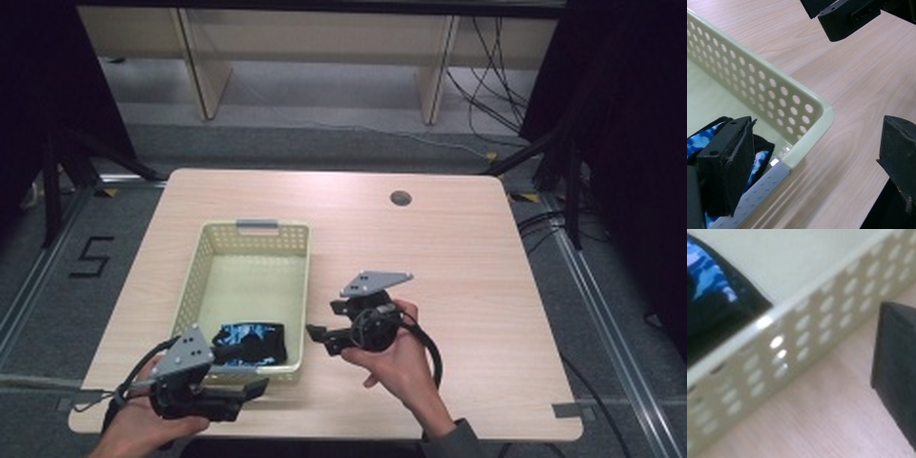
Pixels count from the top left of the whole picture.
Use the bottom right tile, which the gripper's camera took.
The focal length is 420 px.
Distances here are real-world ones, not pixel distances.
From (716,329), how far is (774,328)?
2.83 inches

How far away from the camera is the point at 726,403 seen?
197 mm

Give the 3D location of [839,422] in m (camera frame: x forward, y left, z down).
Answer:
(0.228, -0.018, 0.040)

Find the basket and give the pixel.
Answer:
[861, 233]

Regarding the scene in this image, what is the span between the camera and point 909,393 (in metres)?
0.094

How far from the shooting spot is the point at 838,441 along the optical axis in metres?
0.223

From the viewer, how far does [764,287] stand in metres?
0.270

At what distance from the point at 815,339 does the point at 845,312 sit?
0.070 feet

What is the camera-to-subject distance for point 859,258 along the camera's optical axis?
0.585 feet

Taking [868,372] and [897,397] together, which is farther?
[868,372]

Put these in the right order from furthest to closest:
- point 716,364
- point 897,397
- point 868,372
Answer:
point 868,372 > point 716,364 > point 897,397

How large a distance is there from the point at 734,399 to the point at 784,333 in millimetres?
42

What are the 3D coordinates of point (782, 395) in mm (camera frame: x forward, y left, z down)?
(236, 12, 28)

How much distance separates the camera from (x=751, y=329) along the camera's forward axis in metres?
0.159

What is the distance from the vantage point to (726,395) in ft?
0.627

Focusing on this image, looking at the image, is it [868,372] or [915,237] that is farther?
[868,372]

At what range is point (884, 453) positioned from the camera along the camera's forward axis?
220 millimetres
